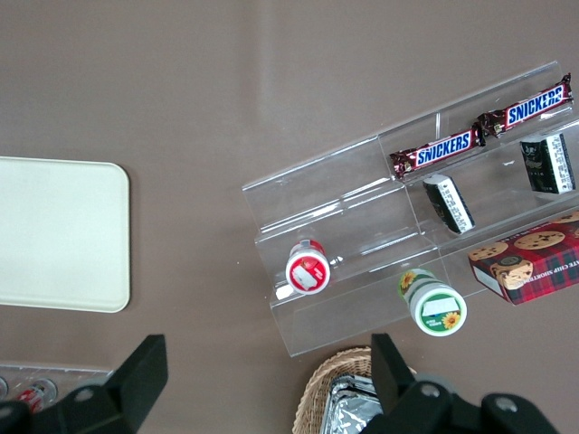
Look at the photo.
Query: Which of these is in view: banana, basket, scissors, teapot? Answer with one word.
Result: Basket
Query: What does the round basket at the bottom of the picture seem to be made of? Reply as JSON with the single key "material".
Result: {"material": "wicker"}
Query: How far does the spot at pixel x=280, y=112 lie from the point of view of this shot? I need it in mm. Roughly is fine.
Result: 562mm
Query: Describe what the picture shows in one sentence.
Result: A robot's dark gripper is over a grey-brown surface holding a pale rectangular board, a wicker basket with a silvery packet, and a clear divided organizer with candy bars, small black packages, lidded containers and a cookie box in and around it.
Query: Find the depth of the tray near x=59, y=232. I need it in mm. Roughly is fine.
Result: 615mm
